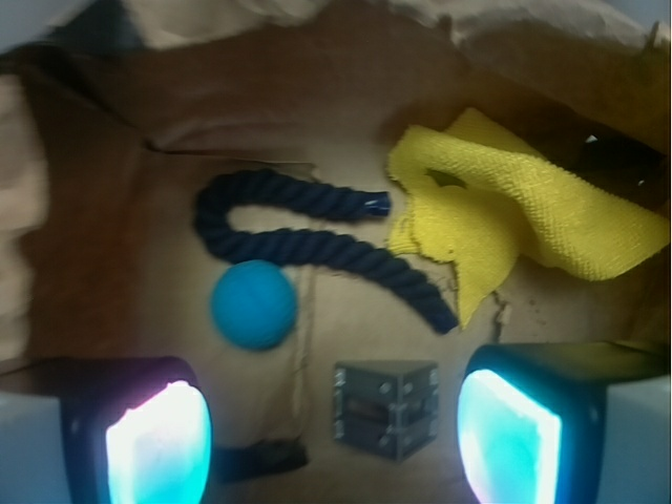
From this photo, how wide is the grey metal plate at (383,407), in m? 0.066 m
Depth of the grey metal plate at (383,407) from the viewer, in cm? 19.5 cm
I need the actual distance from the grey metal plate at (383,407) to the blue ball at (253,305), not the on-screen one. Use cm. 9.4 cm
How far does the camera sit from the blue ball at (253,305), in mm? 190 mm
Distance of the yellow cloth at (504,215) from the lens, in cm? 20.4 cm
